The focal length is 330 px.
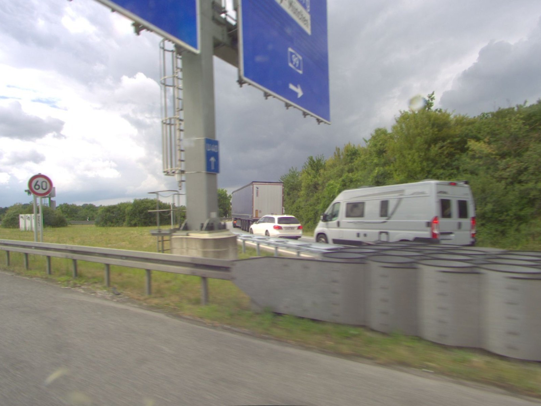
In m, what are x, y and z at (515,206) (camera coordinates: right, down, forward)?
(11.76, 0.18, 16.05)

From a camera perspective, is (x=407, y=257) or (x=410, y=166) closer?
(x=407, y=257)

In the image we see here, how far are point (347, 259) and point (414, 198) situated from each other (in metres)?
6.24

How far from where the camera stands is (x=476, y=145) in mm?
18119

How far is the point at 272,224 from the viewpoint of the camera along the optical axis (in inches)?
723

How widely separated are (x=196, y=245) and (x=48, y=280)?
3.42 m

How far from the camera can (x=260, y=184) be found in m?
26.5

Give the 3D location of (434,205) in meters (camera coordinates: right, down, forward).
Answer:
(4.63, 0.06, 9.38)

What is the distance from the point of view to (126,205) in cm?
4586

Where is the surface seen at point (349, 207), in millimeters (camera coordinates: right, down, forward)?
(2905, 178, 12293)

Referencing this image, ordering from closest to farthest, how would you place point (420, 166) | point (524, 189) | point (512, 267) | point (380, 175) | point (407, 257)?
point (512, 267) → point (407, 257) → point (524, 189) → point (420, 166) → point (380, 175)

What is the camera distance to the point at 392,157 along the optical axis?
23.6 metres

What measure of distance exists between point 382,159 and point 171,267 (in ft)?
77.9

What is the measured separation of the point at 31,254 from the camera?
10.1 meters

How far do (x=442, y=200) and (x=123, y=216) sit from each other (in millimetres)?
42916

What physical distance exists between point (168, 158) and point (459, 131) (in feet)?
62.9

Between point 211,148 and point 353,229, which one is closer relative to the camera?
point 211,148

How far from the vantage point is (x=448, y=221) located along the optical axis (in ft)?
31.4

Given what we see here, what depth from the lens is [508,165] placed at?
1755 cm

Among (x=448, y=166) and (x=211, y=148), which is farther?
(x=448, y=166)

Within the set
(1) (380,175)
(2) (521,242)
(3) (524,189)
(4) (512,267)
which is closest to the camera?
(4) (512,267)

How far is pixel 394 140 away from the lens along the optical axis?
1082 inches

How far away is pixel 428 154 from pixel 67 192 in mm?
19804
